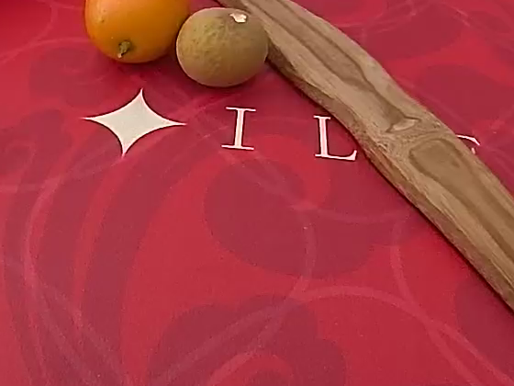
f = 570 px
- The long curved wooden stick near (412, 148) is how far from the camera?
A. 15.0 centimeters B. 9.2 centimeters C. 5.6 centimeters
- A.
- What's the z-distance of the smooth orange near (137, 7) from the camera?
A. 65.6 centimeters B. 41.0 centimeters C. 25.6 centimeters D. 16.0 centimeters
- D.
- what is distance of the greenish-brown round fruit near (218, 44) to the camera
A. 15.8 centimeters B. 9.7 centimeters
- A.
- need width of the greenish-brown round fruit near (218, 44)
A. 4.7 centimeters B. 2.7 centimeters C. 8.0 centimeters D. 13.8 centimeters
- B.
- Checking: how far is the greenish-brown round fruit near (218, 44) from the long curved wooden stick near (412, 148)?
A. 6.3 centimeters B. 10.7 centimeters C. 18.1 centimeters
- A.
